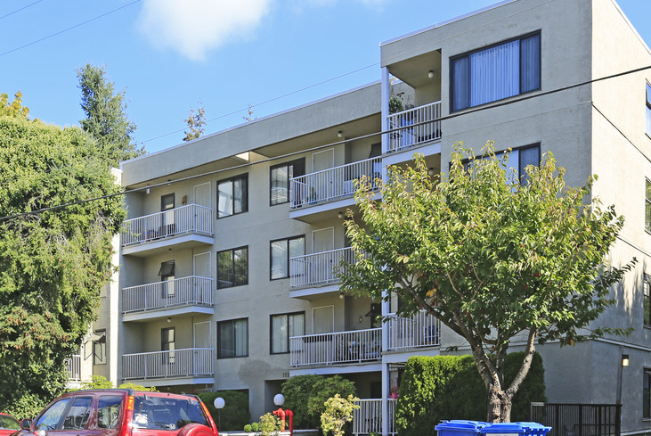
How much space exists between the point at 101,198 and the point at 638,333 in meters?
15.5

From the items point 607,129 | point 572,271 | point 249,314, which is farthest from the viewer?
point 249,314

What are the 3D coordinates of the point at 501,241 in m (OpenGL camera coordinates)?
(2.94, -0.39, -14.37)

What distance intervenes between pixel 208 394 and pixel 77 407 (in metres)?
17.1

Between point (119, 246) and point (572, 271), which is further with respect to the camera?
point (119, 246)

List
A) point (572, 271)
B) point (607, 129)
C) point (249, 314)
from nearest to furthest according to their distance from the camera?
point (572, 271), point (607, 129), point (249, 314)

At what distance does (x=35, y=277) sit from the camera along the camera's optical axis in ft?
81.3

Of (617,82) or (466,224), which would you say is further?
(617,82)

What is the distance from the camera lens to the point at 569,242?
48.5 feet

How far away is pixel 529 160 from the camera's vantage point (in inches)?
849

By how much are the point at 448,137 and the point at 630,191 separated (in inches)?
200

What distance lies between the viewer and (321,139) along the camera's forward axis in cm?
2912

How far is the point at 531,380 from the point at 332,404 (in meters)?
7.28

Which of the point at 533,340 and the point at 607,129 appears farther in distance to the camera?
the point at 607,129

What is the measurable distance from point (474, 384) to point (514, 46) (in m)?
8.78

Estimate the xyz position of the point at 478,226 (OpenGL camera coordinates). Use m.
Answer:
(2.60, -0.15, -14.64)

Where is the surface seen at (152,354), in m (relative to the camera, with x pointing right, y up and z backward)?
(-6.56, -5.19, -33.18)

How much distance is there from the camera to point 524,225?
14481 mm

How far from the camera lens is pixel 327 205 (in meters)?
27.4

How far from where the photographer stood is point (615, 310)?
21.8 meters

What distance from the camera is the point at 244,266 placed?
31.8 m

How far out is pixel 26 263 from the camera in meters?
24.5

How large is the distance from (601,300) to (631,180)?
828cm
